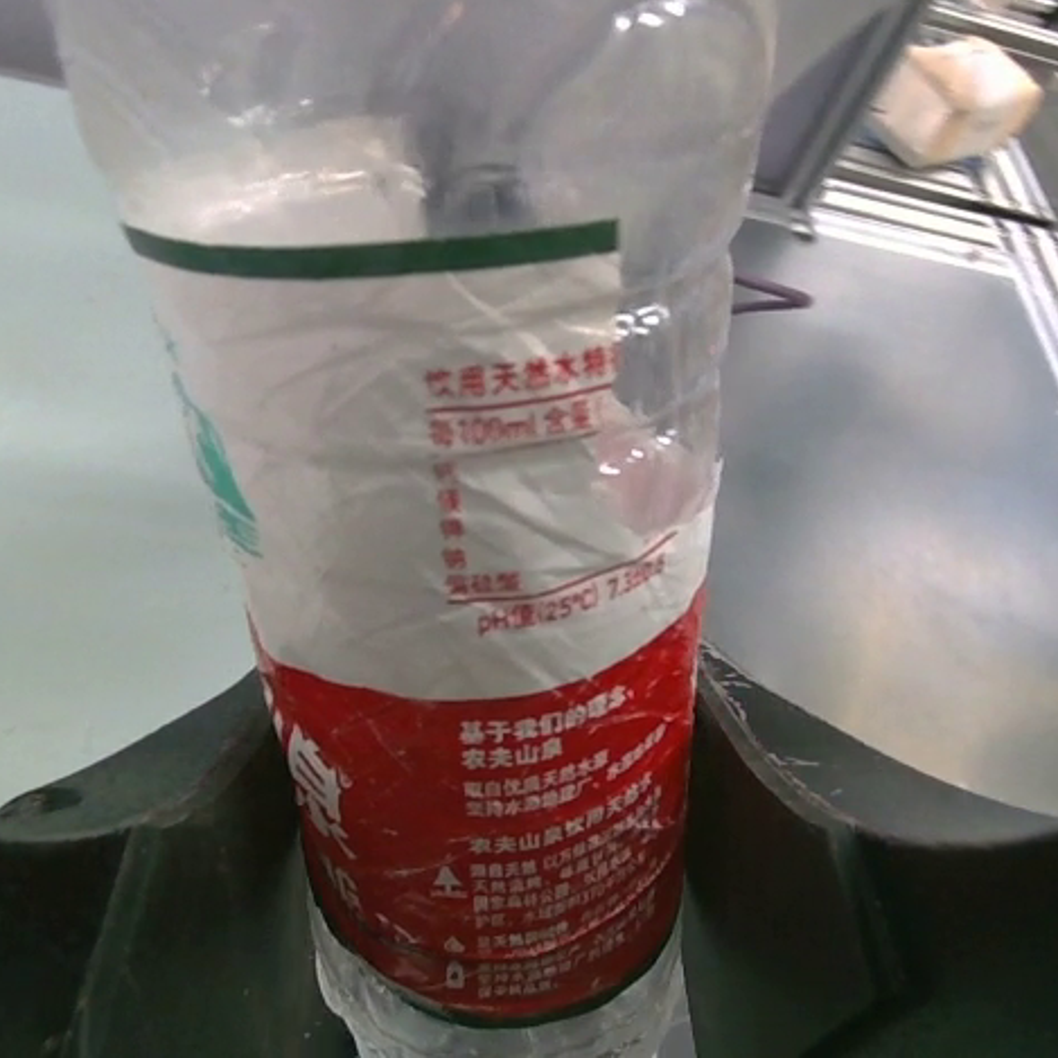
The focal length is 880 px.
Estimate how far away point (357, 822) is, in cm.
9.3
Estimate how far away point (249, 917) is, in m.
0.092
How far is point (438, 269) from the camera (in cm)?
6.8
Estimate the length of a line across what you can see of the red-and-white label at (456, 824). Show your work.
Physical size ≈ 4.4 cm
Edges: (304, 843), (683, 798)
Apparent size = √((683 − 304)² + (843 − 798)²) = 382 px
